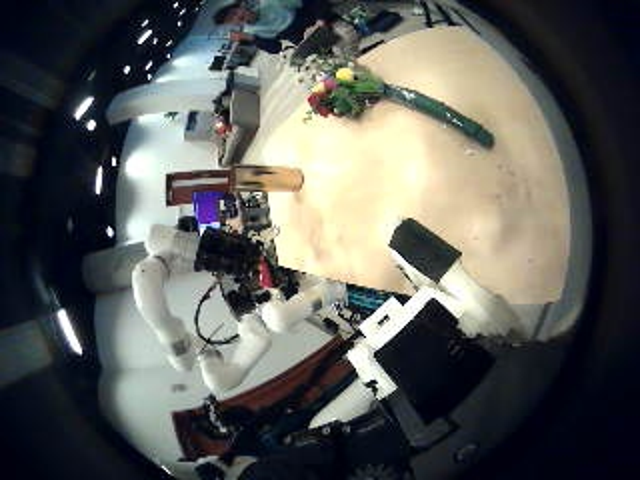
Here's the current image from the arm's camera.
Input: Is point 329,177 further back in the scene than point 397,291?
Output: Yes
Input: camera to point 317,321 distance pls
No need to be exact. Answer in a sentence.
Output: The distance from the camera to point 317,321 is 1978 millimeters.
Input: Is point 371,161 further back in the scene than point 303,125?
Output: No
